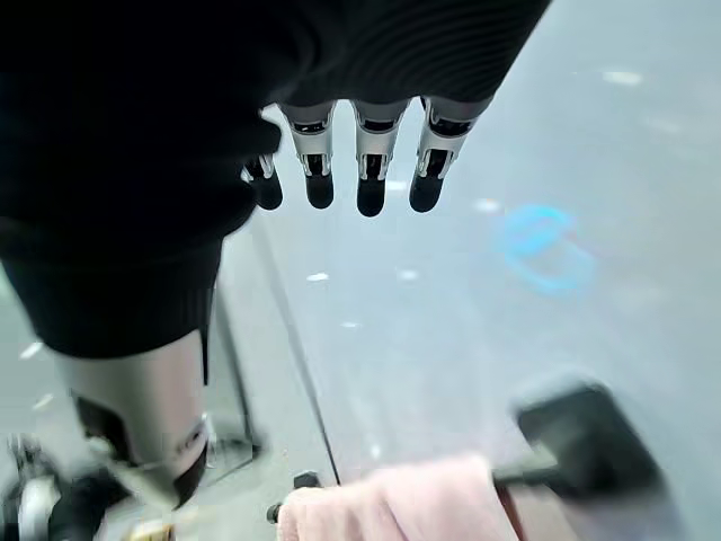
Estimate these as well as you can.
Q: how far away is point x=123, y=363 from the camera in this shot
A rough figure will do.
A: around 68 mm
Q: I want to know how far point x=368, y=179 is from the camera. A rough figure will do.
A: around 176 mm
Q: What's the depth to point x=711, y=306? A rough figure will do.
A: around 224 mm
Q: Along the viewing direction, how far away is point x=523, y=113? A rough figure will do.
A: around 331 mm
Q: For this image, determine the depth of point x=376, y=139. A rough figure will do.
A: around 154 mm
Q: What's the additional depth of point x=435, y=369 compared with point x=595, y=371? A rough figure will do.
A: around 125 mm
